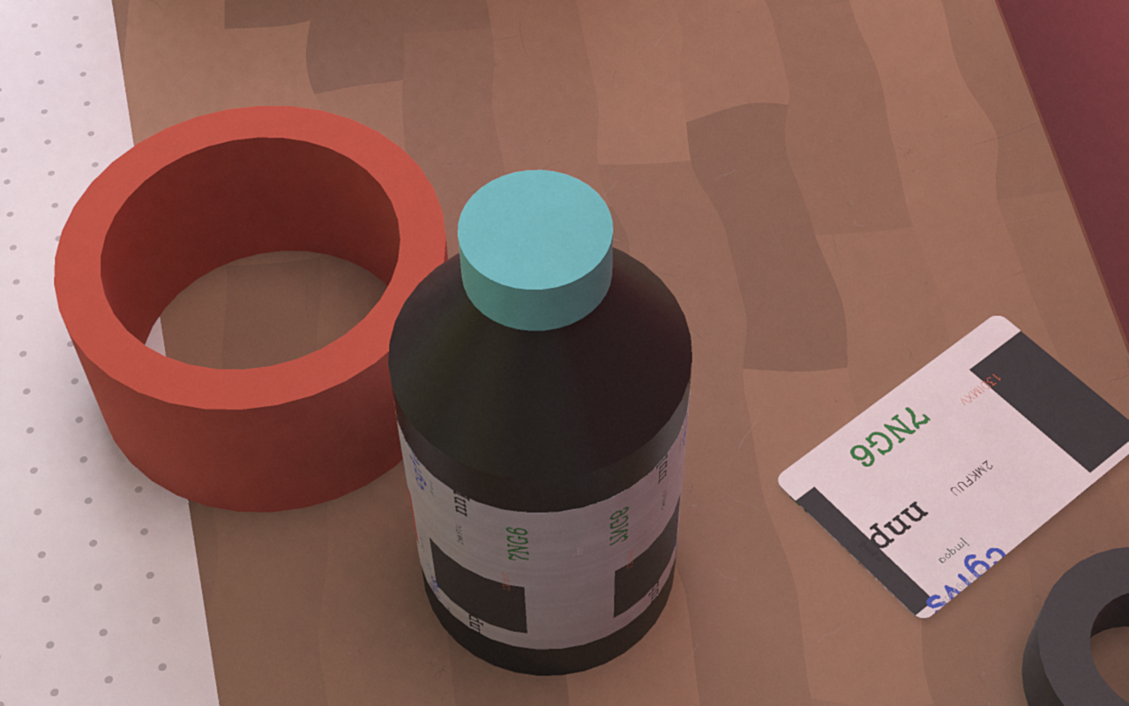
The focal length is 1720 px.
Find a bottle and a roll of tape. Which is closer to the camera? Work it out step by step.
Bottle: pixel (543, 430), depth ≈ 34.3 cm
Roll of tape: pixel (215, 221), depth ≈ 48.1 cm
Depths: 34.3 < 48.1
Closer: bottle
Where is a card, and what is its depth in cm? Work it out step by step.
Position in the image: (959, 465)
Endpoints: (899, 385), (1025, 540)
Span in the image = √((1025 - 899)² + (540 - 385)²) = 200 px
Real span ≈ 5.4 cm
Distance from the camera = focal length × real span / span in the image = 1720 × 5.4 / 200 = 46.4 cm
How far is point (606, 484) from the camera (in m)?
0.35
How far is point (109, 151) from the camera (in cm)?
52.3
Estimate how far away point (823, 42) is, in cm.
54.7
